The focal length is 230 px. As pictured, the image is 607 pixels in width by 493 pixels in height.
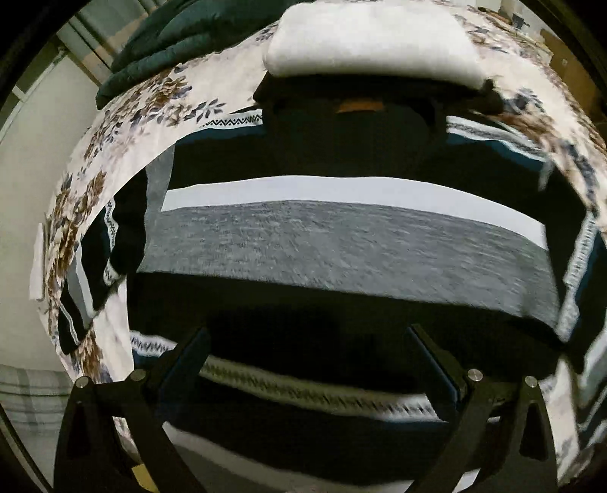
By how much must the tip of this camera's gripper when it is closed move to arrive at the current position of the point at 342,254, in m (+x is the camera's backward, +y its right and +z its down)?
(-0.034, 0.027, -0.036)

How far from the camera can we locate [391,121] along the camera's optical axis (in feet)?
0.636

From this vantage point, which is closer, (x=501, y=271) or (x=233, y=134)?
(x=501, y=271)

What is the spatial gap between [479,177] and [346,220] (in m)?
0.131

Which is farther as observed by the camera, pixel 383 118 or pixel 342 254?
pixel 383 118

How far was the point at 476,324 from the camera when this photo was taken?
0.123 meters

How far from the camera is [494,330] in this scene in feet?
0.382

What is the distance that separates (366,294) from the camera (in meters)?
0.152

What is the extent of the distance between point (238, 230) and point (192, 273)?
5.8cm

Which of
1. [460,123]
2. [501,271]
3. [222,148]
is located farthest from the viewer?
[222,148]

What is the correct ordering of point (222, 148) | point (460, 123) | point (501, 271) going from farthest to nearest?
1. point (222, 148)
2. point (460, 123)
3. point (501, 271)

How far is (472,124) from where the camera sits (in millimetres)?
169

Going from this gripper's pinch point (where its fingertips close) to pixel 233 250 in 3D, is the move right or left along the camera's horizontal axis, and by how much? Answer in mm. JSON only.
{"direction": "left", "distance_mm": 60}

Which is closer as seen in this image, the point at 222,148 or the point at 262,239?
the point at 262,239

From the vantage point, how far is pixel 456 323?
0.128 metres

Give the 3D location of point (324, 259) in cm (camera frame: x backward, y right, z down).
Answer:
(-16.6, 1.4, 0.3)

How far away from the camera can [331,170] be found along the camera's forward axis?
190 millimetres

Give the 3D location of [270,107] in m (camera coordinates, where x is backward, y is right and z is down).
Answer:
(-0.239, -0.042, -0.182)

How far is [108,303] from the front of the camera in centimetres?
21.9

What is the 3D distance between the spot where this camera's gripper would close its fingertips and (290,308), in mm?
33

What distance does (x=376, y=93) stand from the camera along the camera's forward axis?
0.207m

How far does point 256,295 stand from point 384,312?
93 millimetres

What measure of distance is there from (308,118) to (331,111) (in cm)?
2.7

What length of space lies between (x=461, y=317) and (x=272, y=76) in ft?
1.109

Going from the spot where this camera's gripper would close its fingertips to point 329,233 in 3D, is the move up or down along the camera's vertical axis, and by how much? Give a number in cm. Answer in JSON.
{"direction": "up", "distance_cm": 5.2}

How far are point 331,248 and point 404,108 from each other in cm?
18.0

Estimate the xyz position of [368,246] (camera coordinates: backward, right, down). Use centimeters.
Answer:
(-16.1, 4.5, -0.7)
